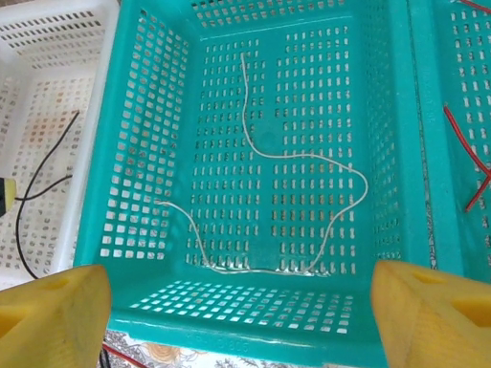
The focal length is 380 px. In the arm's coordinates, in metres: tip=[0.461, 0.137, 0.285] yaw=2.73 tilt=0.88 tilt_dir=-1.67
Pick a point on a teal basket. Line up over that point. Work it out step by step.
Teal basket: pixel (133, 149)
Where the gripper would land: (346, 286)
Offset right in the image ~ -0.177 m
Offset up in the image ~ 0.127 m
Image right, in the arm's axes = (cos(yaw), sin(yaw)) = (cos(2.73), sin(2.73)) = (-0.916, 0.400)
Image up, in the arm's axes = (-sin(yaw), cos(yaw)) = (-0.400, -0.916)
Move = offset right * image right + offset up * image up = -0.177 * (-0.916, 0.400) + 0.127 * (-0.400, -0.916) = (0.111, -0.187) m
Goal = tip + move = (0.461, 0.137) + (0.111, -0.187) = (0.572, -0.050) m
Length of the move = sqrt(0.111**2 + (-0.187)**2) = 0.217 m
Lined up before moving (within 0.02 m)? 0.217 >= 0.02, so no
